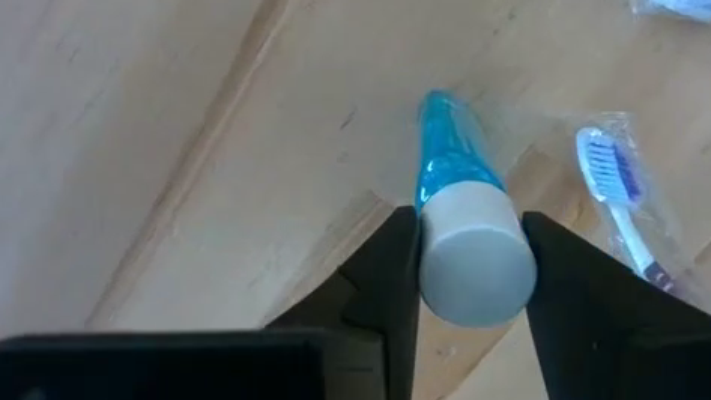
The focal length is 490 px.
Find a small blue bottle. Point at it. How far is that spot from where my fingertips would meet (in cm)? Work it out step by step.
Where the fingertips would meet: pixel (470, 231), depth ≈ 11.0 cm
Small blue bottle: pixel (478, 271), depth ≈ 8.9 cm
Ahead = object depth − fingertip depth = 8.9 − 11.0 = -2.1 cm
Right of the fingertips ≈ 0.0 cm
Down from the fingertips ≈ 0.4 cm
Straight-line distance = √(ahead² + right² + down²) = √((-2.1)² + 0.0² + 0.4²) = 2.1 cm
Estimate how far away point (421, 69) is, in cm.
19.7
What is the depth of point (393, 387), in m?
0.068
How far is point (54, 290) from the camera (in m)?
0.210
